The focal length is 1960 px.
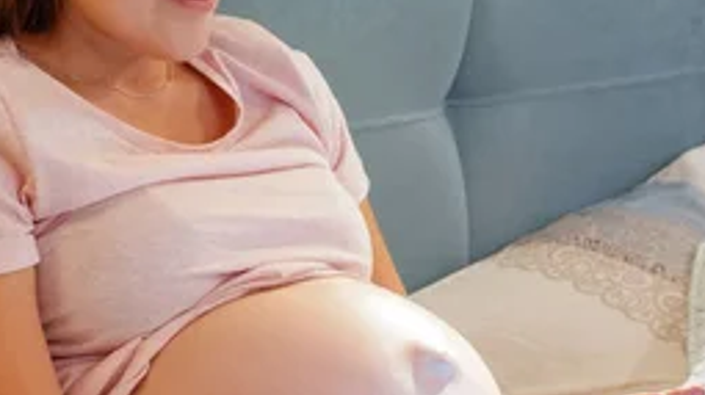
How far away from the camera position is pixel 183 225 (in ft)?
4.54

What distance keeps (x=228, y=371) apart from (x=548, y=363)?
0.48 m

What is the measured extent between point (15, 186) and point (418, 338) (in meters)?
0.30

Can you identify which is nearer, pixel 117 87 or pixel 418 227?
pixel 117 87

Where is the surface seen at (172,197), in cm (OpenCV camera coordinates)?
(-13, 0, 139)

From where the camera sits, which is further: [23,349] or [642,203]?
[642,203]

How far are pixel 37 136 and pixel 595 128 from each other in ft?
2.79

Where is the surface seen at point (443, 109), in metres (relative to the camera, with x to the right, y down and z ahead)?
(0.09, -0.09, 1.92)

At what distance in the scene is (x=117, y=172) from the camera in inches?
54.0

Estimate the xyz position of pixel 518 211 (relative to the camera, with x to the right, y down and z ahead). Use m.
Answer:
(0.17, 0.01, 1.99)

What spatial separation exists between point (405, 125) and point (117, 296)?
557 millimetres

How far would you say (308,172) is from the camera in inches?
59.2

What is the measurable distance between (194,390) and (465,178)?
0.66 meters

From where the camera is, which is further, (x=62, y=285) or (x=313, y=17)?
(x=313, y=17)

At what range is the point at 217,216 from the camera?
1404mm

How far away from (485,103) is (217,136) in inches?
19.8

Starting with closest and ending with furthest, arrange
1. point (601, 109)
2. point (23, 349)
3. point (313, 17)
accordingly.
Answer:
point (23, 349) → point (313, 17) → point (601, 109)

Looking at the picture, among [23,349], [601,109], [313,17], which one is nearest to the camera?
[23,349]

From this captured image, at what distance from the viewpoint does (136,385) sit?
1.35 meters

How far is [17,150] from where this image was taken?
134 centimetres

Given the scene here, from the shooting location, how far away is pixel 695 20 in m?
2.14

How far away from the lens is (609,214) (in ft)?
6.52

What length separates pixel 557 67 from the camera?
201cm
